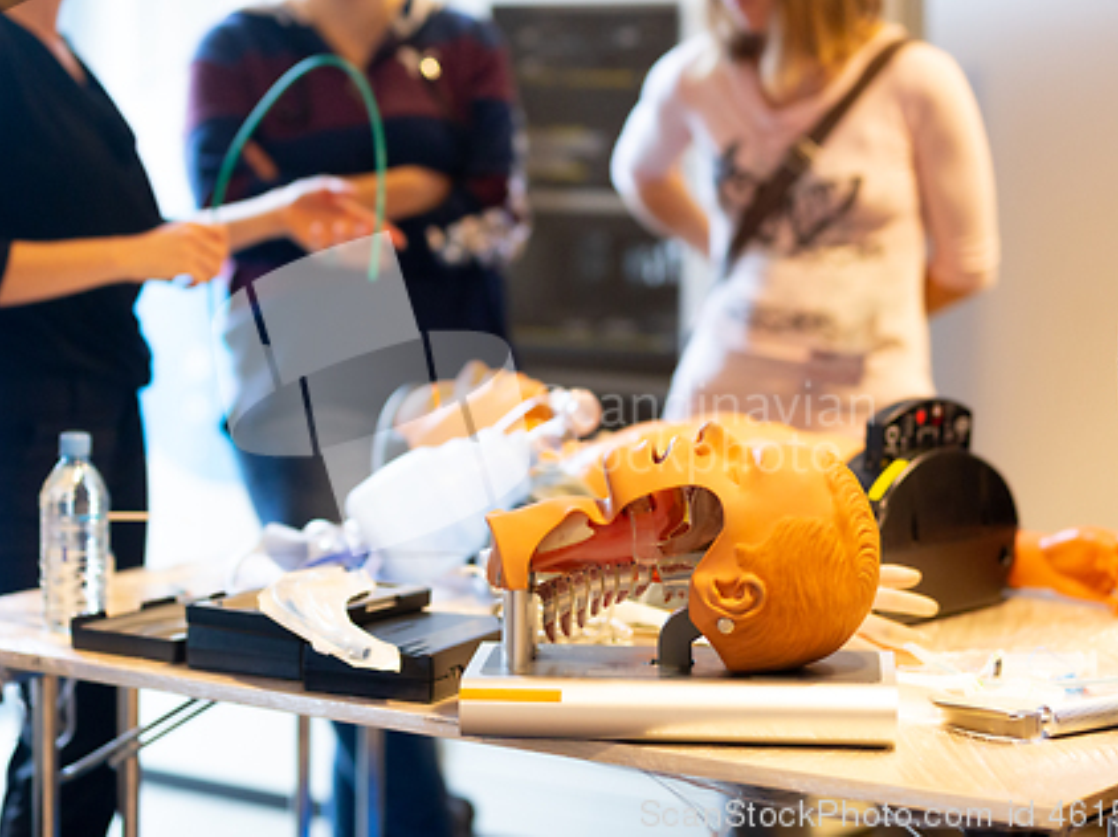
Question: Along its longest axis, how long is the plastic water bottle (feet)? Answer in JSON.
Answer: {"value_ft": 0.7}

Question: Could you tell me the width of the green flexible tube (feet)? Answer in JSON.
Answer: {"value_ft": 0.7}

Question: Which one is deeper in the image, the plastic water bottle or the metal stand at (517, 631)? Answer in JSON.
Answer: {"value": "plastic water bottle"}

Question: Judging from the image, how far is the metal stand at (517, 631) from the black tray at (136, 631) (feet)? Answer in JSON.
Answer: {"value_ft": 1.5}

